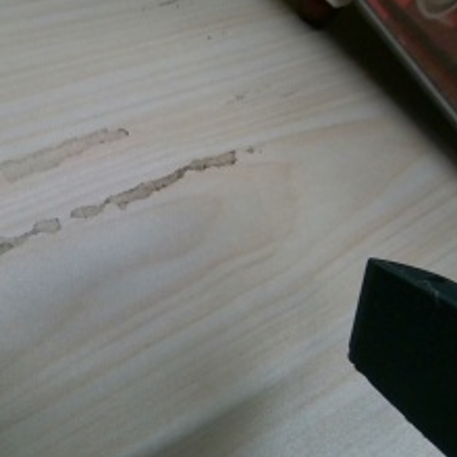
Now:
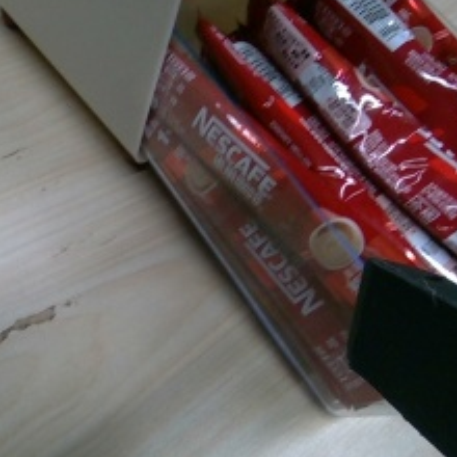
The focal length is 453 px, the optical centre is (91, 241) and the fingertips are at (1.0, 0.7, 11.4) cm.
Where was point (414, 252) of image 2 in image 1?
out of view
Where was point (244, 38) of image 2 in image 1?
out of view
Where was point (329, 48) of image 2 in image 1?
out of view
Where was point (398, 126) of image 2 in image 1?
out of view
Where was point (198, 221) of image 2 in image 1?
[417, 65]
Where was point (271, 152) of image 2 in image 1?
out of view
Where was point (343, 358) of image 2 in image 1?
out of view
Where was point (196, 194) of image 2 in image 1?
[430, 18]
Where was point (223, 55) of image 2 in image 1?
out of view
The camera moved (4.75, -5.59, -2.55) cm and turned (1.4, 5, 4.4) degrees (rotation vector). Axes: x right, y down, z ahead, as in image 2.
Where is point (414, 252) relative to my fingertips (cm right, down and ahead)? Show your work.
Same point in image 1: out of view, so can't triangulate
Estimated depth ≈ 13.9 cm
Right of the camera = (x − centre x) × depth / focal length = (414 − 91) × 13.9 / 453 = 9.9 cm
Down from the camera = (y − centre y) × depth / focal length = (252 − 241) × 13.9 / 453 = 0.3 cm
From the fingertips = (right, down, depth) − fingertips = (9.9, 0.3, 13.9) − (1.0, 0.7, 11.4) = (8.9, -0.4, 2.5) cm
Is that point where the fingertips would close? no
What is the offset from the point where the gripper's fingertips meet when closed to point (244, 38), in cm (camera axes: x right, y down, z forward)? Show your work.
Same point in image 1: out of view, so can't triangulate
Estimated depth ≈ 18.0 cm
Right of the camera = (x − centre x) × depth / focal length = (244 − 91) × 18.0 / 453 = 6.1 cm
Down from the camera = (y − centre y) × depth / focal length = (38 − 241) × 18.0 / 453 = -8.1 cm
From the fingertips = (right, down, depth) − fingertips = (6.1, -8.1, 18.0) − (1.0, 0.7, 11.4) = (5.1, -8.8, 6.6) cm
Is that point where the fingertips would close? no
